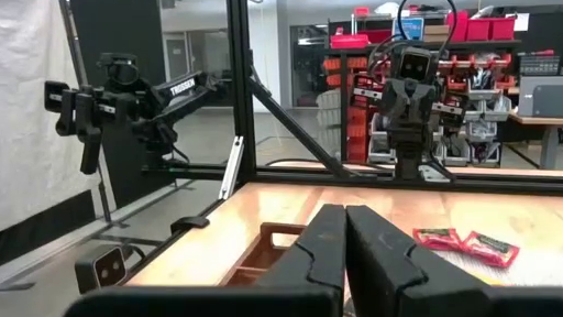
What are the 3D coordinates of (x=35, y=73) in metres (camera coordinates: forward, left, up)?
(2.057, 1.355, 0.474)

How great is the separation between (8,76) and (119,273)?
198.7cm

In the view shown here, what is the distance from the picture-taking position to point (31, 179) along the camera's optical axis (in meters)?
2.076

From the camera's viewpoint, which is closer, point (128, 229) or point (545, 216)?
point (545, 216)

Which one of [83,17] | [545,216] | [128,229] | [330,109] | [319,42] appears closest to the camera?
[545,216]

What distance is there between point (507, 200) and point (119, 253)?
2.123 ft

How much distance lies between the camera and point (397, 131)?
71.1 centimetres

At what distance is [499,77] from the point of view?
6.600ft

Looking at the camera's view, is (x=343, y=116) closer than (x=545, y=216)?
No

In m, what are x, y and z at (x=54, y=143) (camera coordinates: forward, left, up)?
(2.184, 1.327, 0.089)

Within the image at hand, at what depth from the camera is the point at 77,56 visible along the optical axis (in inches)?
88.30

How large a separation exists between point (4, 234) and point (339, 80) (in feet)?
7.758

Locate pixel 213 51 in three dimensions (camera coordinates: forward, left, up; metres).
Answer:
(4.868, 0.902, 1.454)

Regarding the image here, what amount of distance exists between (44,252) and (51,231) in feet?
0.412

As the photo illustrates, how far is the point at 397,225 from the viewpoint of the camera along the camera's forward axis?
56.8 cm

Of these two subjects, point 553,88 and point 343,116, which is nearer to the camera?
point 553,88

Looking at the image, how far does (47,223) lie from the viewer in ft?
7.483

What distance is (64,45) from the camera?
7.221ft

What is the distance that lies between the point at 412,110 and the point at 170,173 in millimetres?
588

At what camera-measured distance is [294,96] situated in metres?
5.095

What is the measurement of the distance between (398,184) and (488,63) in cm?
172.3

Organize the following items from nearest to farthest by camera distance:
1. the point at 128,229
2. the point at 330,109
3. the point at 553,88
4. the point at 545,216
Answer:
1. the point at 545,216
2. the point at 553,88
3. the point at 128,229
4. the point at 330,109

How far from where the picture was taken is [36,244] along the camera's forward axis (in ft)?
7.338
